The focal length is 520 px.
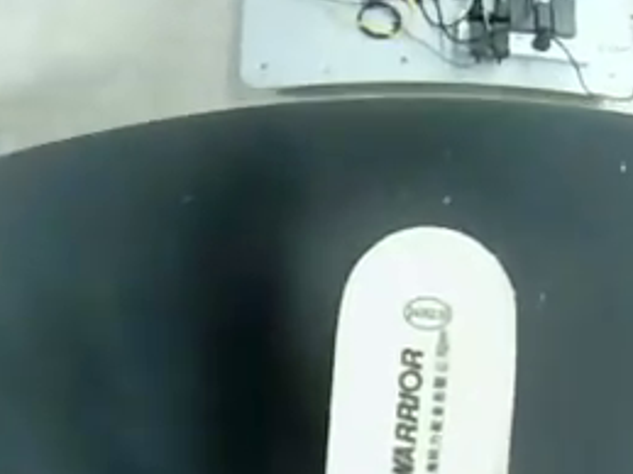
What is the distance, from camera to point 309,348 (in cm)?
34.8

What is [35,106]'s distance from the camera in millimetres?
1233

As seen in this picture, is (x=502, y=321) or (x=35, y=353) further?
(x=35, y=353)

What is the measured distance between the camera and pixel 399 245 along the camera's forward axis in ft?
0.611

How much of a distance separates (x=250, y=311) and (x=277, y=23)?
845mm

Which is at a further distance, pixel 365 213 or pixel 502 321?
pixel 365 213

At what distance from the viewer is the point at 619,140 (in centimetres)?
30.5

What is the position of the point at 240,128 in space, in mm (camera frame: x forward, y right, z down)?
(355, -53, -78)

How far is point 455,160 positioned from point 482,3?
751 mm

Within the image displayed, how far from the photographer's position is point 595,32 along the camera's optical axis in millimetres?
890

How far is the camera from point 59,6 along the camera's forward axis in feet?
3.993

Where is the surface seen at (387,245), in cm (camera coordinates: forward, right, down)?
(18.7, 2.6, 0.3)

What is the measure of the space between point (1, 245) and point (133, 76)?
0.881m

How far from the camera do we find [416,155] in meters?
0.332

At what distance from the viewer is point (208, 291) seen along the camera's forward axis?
0.362 m

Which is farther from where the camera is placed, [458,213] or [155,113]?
[155,113]

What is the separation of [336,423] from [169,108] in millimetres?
1099

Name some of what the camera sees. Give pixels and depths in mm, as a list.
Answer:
- insole [419, 438]: 174 mm
